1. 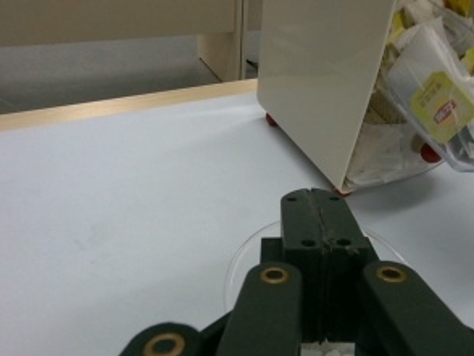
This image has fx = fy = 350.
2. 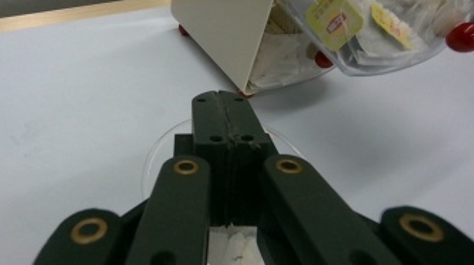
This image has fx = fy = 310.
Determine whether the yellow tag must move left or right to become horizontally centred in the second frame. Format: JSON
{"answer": "left"}
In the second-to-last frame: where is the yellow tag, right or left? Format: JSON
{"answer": "right"}
